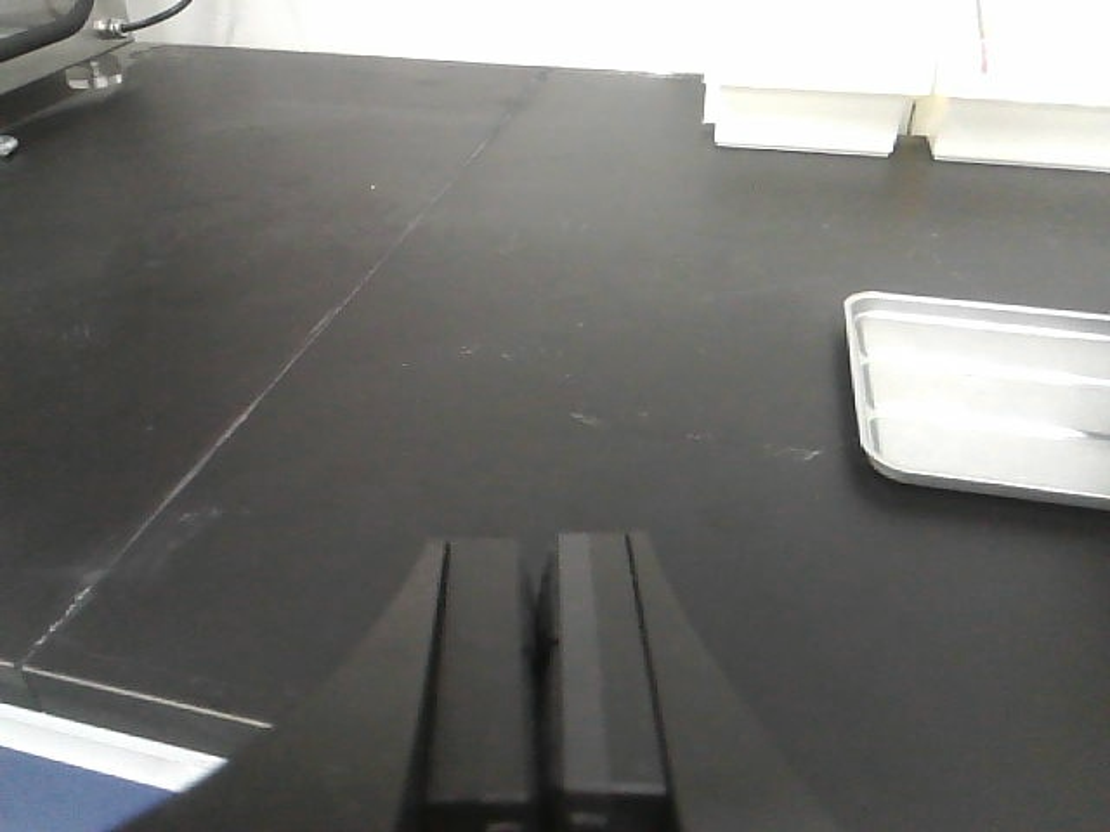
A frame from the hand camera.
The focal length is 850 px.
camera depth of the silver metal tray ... 15 inches
